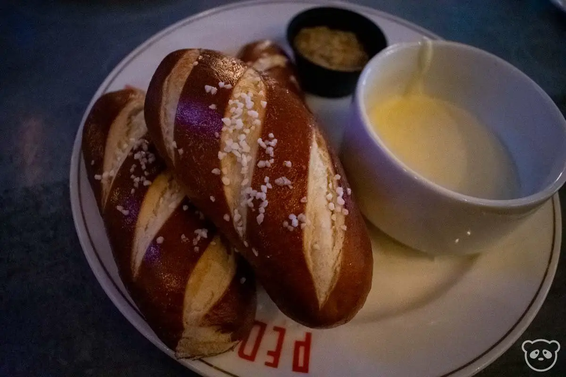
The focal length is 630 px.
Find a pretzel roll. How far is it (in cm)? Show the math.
Location: (262, 183)
Edge pixels: (172, 53), (355, 311)
Span in pixels = √((355 − 172)² + (311 − 53)²) = 316 px
Real span ≈ 12.4 cm
Depth = focal length × real span / span in pixels = 630 × 12.4 / 316 = 24.7 cm
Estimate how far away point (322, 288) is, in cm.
23.7
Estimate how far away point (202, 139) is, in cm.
24.9
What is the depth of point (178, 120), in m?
0.255
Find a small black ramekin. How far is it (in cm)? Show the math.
Location: (324, 74)
Edge pixels: (312, 93), (351, 11)
Span in pixels = √((351 − 312)² + (93 − 11)²) = 91 px
Real span ≈ 4.8 cm
Depth = focal length × real span / span in pixels = 630 × 4.8 / 91 = 33.2 cm
